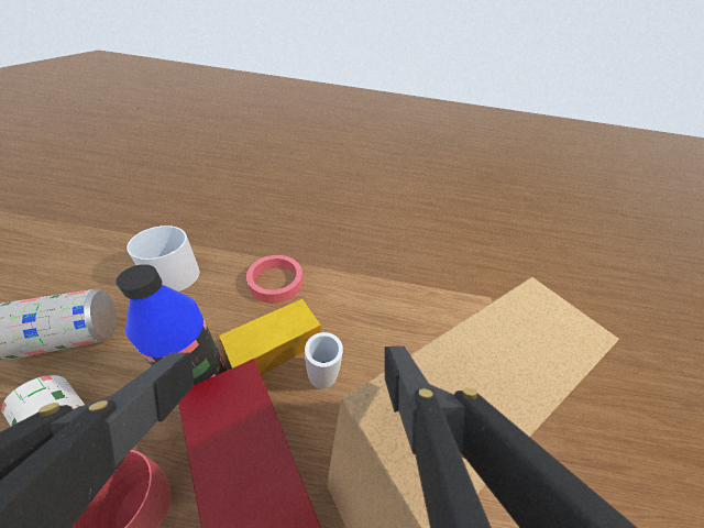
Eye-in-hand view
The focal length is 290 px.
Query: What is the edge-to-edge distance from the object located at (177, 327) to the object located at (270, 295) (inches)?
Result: 4
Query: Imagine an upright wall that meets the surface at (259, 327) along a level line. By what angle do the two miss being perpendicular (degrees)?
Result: 0
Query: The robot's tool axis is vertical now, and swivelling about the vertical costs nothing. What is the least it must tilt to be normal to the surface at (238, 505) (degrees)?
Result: 0
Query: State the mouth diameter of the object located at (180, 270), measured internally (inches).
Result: 3
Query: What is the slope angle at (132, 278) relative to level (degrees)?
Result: 0
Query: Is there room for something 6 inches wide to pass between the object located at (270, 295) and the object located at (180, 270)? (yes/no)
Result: No.
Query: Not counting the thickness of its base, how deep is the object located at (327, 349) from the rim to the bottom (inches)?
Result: 3
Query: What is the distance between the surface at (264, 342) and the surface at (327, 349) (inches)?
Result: 3
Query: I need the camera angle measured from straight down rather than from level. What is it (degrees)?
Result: 46
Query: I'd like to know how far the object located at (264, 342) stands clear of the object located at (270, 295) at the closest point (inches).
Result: 2
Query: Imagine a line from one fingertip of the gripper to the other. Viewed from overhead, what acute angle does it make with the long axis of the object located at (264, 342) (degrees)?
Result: 32
